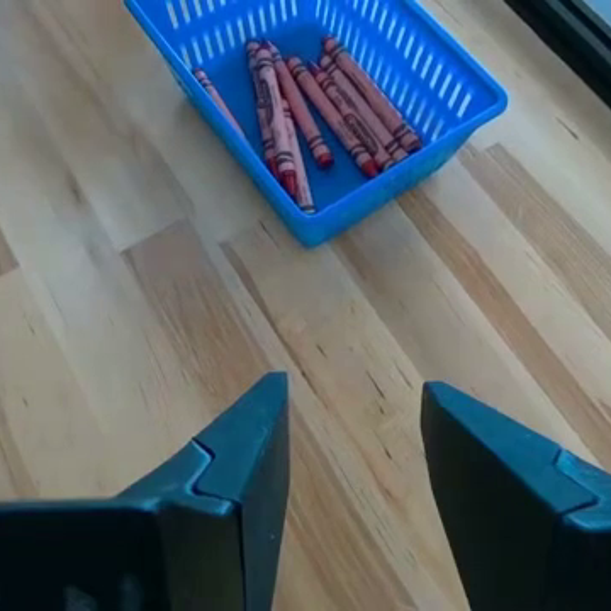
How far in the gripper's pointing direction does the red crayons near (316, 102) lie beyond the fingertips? Around 22.2cm forward.
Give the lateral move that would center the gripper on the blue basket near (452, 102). From here, 5.4cm to the right.
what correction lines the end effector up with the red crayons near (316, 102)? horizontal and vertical 1.2cm to the left and 5.4cm up should do it.
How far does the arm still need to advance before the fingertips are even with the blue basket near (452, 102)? Something like 19.1cm.
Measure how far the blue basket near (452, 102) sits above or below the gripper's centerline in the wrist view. Moving 5.4cm up aligns it.
